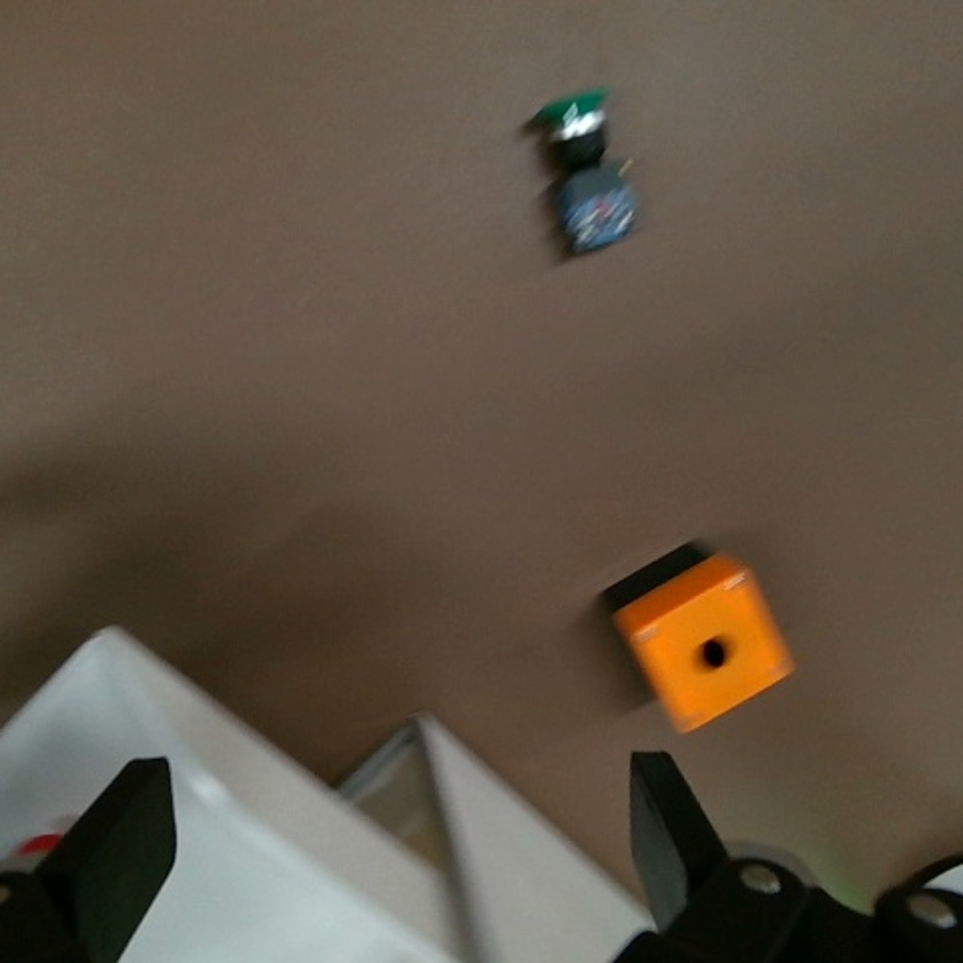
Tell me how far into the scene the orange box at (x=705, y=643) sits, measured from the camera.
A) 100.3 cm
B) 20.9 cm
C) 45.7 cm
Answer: C)
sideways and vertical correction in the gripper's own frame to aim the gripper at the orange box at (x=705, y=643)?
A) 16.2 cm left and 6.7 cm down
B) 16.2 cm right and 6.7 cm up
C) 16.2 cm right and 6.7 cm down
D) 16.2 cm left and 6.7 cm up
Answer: C)
